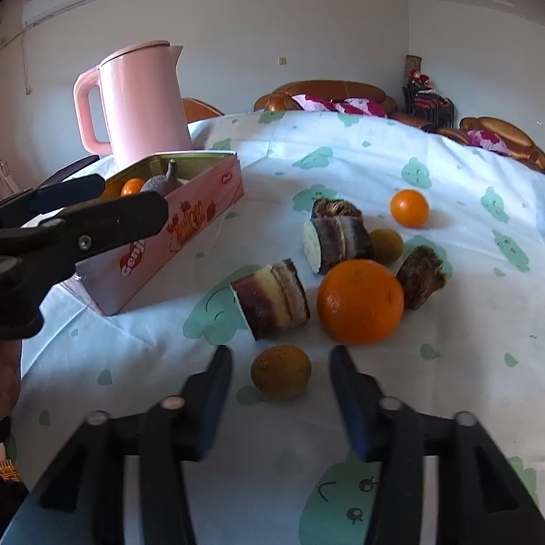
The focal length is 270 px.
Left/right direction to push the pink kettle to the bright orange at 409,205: right.
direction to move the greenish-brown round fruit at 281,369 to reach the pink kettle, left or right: left
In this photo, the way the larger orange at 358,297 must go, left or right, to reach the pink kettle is left.
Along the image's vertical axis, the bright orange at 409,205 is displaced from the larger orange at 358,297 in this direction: up.
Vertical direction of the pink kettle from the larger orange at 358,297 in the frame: up
